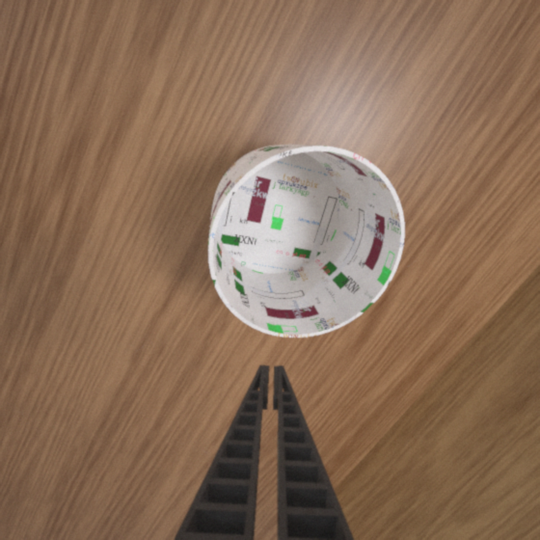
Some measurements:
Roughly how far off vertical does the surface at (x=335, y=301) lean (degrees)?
About 1 deg.
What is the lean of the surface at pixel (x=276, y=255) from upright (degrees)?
About 90 deg.
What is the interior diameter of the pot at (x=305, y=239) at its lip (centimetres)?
About 13.8 cm.
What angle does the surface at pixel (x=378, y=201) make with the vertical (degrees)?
About 1 deg.
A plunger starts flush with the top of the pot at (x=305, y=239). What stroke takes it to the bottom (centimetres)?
About 11.2 cm.
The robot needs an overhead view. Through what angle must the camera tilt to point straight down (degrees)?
About 26 deg.
